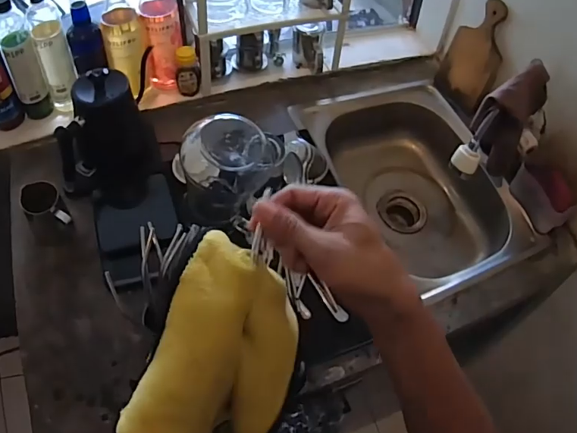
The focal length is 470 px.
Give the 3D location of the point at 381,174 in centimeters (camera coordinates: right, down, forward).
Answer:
(21.2, -9.2, 104.8)

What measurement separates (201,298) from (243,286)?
0.101 feet

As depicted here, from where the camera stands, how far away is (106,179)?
2.689 feet

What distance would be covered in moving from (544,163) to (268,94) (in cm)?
59.1

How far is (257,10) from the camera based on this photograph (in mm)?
838

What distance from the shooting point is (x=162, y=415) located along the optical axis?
1.018 feet

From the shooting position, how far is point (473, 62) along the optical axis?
3.034 ft

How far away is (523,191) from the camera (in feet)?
2.766

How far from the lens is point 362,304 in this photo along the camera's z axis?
0.344 meters

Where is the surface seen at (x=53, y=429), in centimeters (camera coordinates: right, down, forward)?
(-31.4, 30.9, 54.4)

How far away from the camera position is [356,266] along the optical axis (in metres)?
0.335

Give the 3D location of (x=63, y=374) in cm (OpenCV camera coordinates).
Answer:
(-31.6, 23.6, 59.0)

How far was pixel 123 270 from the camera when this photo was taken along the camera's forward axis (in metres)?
0.712

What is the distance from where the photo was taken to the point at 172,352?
325 millimetres
